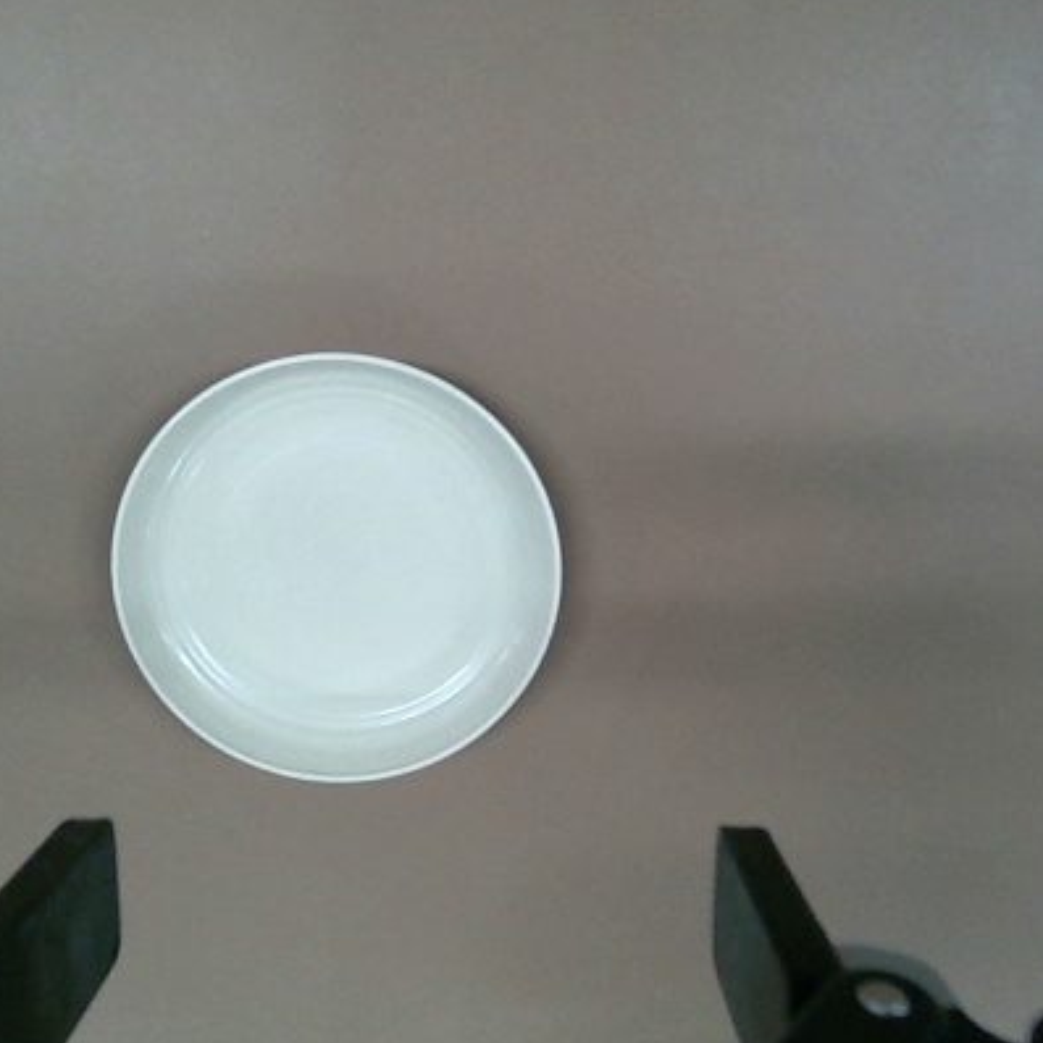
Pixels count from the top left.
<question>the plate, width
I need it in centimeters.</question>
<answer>roughly 19.7 cm</answer>
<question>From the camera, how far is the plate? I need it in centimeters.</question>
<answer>46.8 cm.</answer>
